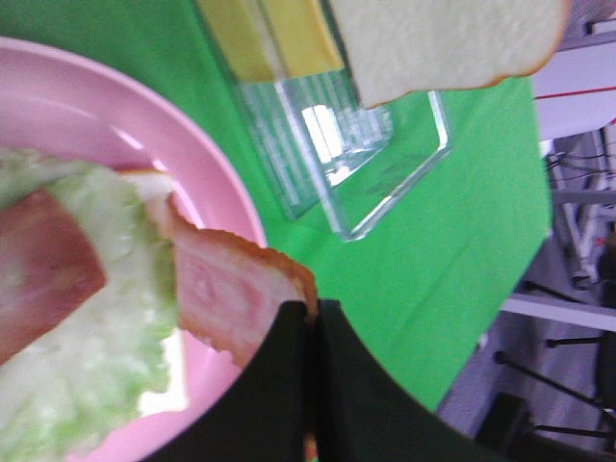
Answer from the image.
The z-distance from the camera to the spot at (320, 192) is 24.5 centimeters.
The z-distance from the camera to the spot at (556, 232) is 282.1 centimeters.
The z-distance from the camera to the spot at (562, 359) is 296.4 centimeters.
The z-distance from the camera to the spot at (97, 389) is 18.0 centimeters.
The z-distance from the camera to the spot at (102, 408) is 18.2 centimeters.
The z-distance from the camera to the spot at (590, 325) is 175.8 centimeters.
